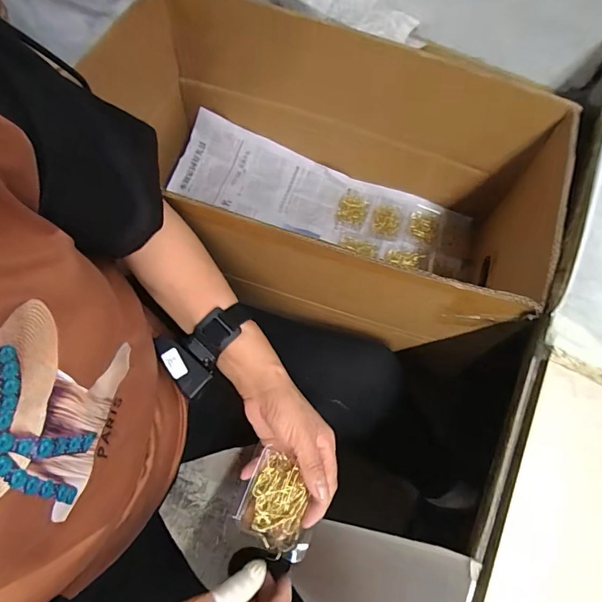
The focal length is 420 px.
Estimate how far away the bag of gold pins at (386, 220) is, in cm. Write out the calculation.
Edges: (386, 204), (386, 239)
Actual size ≈ 6.4 cm
Apparent size = 239 - 204 = 35 px
Depth = focal length × actual size / apparent size = 420 × 6.4 / 35 = 76.8 cm
